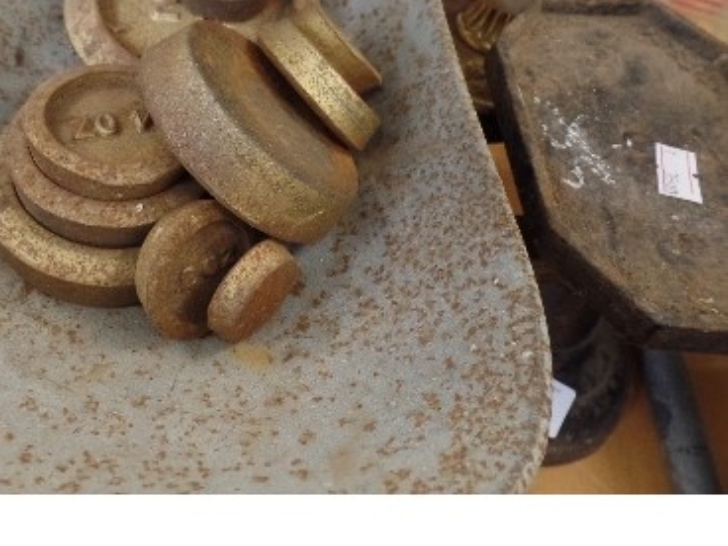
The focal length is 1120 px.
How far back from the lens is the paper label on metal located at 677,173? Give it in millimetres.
306 millimetres
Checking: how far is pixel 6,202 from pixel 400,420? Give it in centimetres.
11.9 centimetres
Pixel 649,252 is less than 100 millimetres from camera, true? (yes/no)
no
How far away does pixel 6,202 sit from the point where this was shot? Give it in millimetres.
302 millimetres
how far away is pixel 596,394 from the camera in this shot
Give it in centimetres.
34.7 centimetres
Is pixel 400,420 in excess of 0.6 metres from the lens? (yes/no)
no
